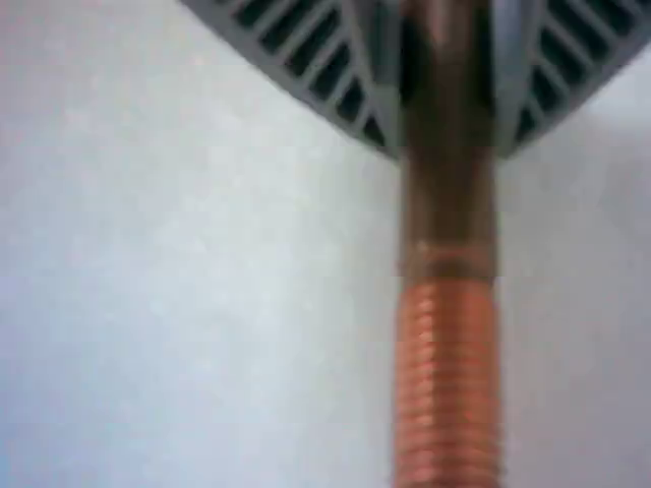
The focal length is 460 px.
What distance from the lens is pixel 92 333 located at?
154 millimetres

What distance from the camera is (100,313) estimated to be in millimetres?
149

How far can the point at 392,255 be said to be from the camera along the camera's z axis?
0.130 meters
